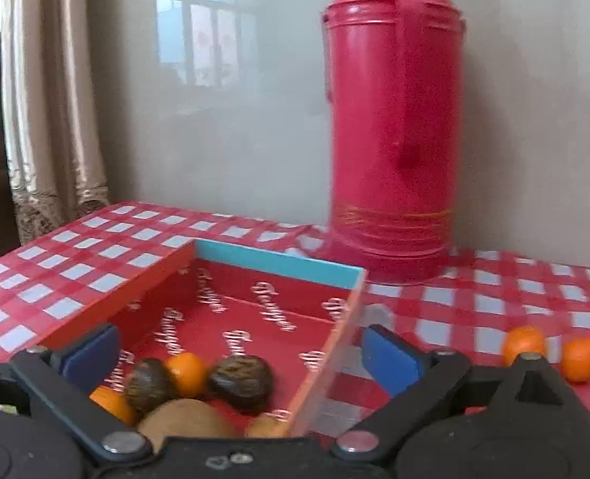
farther from viewpoint the brown kiwi near (185, 422) vs the red checked tablecloth near (519, 289): the red checked tablecloth
estimated depth of the tall red thermos near (394, 113): 34.2cm
pixel (104, 286) observed depth: 39.4cm
pixel (25, 253) farther than the red box near (279, 262) by: 10.7cm
pixel (500, 26)/pixel (226, 376) closer to camera: pixel (226, 376)
more remote of pixel (347, 240) and pixel (538, 321): pixel (347, 240)
pixel (310, 468) distance from lens: 5.3cm
